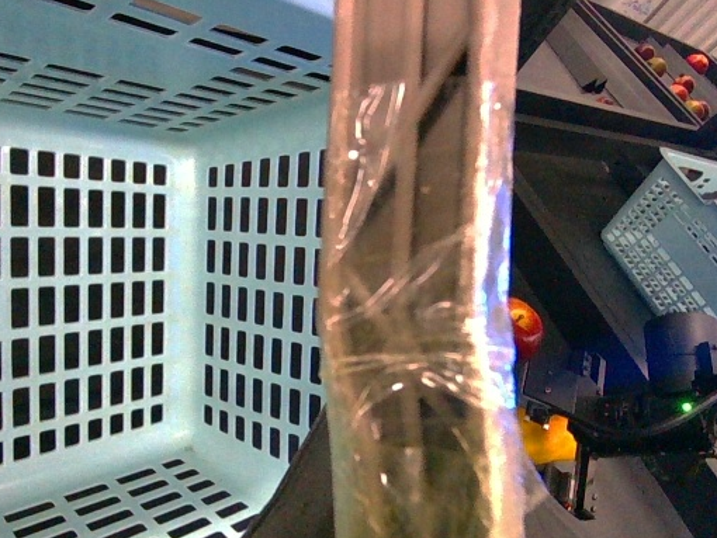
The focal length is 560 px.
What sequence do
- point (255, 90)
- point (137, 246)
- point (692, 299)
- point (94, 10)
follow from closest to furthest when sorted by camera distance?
point (94, 10) < point (255, 90) < point (137, 246) < point (692, 299)

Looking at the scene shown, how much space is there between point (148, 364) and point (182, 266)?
0.209ft

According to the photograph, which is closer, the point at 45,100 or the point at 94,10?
the point at 94,10

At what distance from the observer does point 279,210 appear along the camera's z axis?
1.006 feet

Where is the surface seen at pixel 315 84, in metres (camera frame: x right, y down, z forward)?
(-0.020, -0.084, 0.257)

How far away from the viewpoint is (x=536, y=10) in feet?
2.903

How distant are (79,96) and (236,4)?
114 mm

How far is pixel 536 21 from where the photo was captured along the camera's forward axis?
90.6cm

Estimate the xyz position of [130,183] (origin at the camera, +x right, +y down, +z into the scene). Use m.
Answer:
(-0.133, -0.050, 0.321)

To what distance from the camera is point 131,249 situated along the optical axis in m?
0.324

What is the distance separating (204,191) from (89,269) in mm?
81

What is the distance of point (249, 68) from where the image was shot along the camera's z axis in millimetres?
226

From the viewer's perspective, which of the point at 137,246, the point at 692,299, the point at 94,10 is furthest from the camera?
the point at 692,299

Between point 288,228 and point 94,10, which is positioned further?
point 288,228

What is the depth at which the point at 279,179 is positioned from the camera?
0.304 metres

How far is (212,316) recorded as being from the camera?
1.121 ft

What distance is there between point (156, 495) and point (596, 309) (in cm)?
72.5

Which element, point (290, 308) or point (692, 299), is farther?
point (692, 299)

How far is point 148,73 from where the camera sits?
223 millimetres

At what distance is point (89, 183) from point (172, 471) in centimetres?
17.5

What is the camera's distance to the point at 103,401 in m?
0.321

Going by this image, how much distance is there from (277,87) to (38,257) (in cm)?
15.6

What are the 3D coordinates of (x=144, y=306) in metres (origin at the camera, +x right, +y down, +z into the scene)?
(-0.129, 0.023, 0.332)
